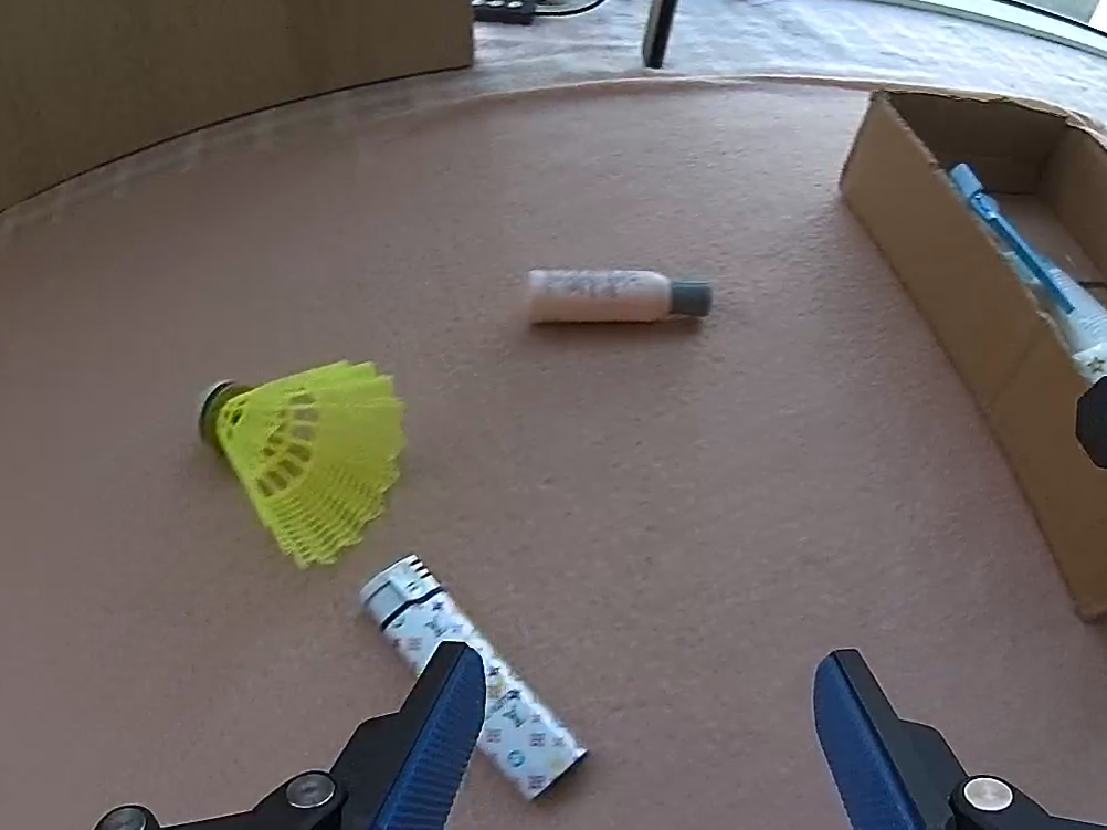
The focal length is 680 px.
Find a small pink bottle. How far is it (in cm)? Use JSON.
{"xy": [610, 296], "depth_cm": 25.1}
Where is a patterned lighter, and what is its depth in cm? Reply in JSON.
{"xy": [522, 731], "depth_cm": 17.8}
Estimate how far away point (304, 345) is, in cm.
24.2
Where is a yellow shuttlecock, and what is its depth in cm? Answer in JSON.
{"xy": [310, 459], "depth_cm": 20.6}
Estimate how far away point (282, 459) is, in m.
0.200
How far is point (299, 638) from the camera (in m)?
0.190
